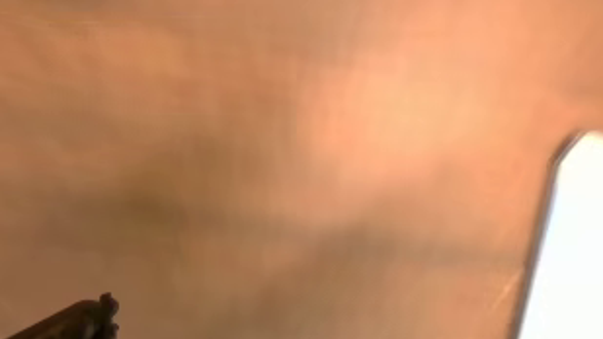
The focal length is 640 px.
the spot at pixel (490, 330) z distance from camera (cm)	30
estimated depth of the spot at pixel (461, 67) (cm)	30
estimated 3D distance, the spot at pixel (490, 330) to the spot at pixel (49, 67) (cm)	23
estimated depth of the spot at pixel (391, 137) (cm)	30
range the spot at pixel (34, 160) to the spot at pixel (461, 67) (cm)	19
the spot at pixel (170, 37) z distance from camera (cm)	29
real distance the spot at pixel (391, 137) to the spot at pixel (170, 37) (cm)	11
